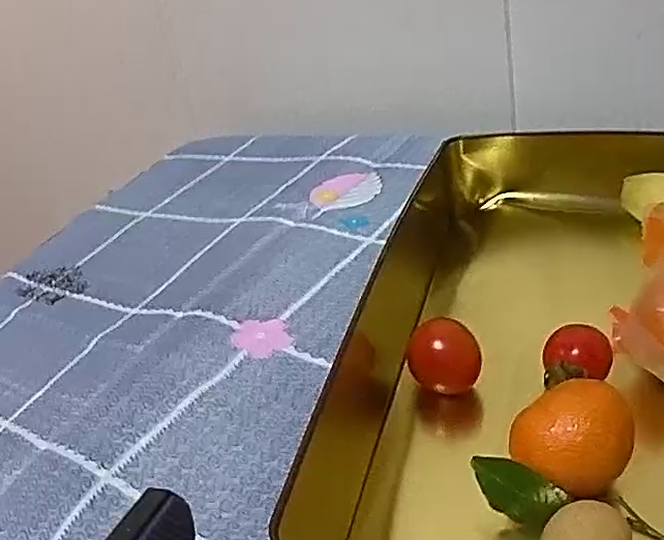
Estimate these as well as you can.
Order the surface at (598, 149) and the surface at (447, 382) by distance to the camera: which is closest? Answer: The surface at (447, 382).
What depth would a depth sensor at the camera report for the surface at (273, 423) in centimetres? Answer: About 26.1 cm.
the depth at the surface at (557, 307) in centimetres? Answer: About 28.6 cm.
